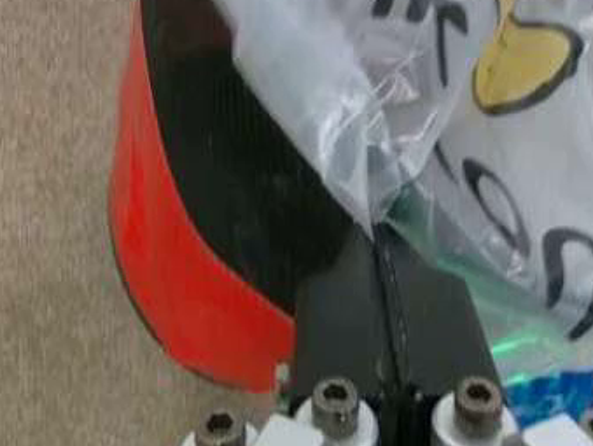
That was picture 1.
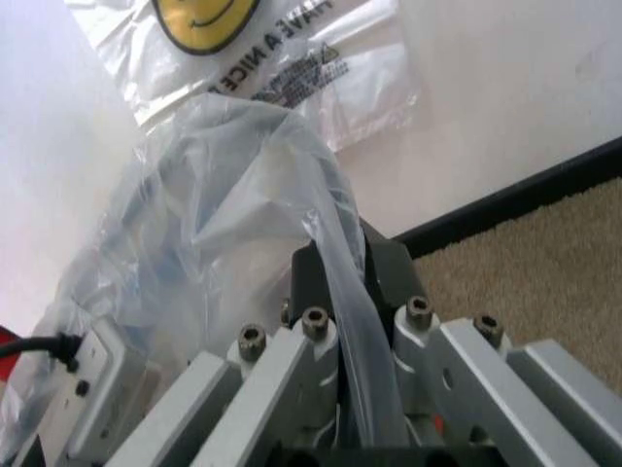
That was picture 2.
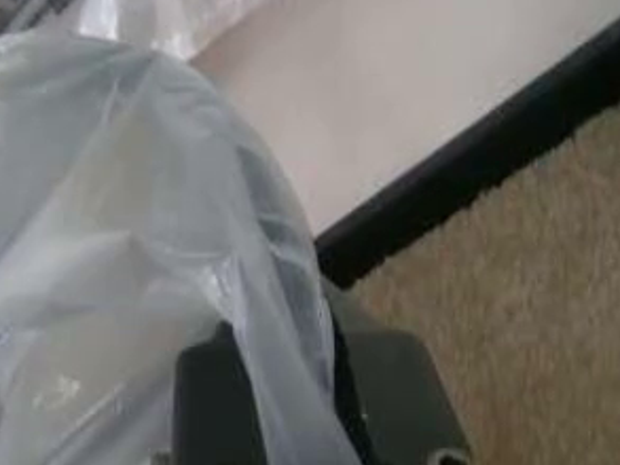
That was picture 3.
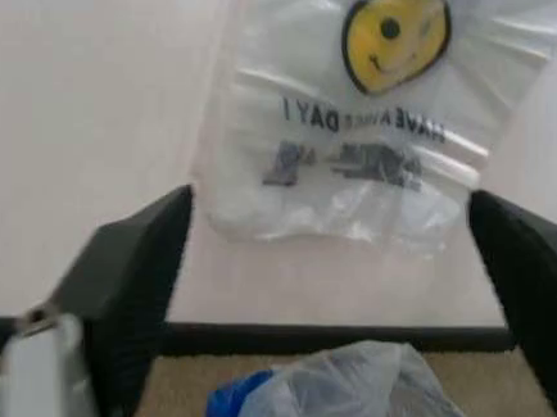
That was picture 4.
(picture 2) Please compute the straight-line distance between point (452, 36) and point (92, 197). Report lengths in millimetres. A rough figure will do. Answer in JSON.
{"result_mm": 532}
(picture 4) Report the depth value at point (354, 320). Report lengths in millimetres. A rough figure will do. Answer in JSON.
{"result_mm": 653}
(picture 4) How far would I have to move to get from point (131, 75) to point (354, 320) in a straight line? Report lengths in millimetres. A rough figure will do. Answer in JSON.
{"result_mm": 436}
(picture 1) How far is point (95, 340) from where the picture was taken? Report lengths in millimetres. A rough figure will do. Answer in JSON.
{"result_mm": 415}
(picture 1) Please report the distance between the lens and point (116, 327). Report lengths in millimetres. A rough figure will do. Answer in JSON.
{"result_mm": 426}
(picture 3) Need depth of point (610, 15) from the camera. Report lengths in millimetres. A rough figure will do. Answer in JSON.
{"result_mm": 474}
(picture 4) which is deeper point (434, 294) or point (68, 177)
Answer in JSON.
{"result": "point (434, 294)"}
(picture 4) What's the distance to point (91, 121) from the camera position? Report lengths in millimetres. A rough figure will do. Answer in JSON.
{"result_mm": 390}
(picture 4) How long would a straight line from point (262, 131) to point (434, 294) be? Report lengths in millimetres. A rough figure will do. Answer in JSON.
{"result_mm": 412}
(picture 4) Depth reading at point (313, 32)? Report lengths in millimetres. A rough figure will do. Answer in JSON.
{"result_mm": 354}
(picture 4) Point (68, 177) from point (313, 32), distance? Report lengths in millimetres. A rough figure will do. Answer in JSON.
{"result_mm": 261}
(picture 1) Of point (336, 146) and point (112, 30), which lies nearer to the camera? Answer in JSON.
{"result": "point (336, 146)"}
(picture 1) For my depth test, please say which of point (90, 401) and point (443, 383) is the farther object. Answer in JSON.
{"result": "point (90, 401)"}
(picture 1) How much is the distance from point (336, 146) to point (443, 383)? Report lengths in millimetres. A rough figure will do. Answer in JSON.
{"result_mm": 47}
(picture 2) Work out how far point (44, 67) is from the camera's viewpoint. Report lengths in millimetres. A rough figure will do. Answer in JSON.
{"result_mm": 381}
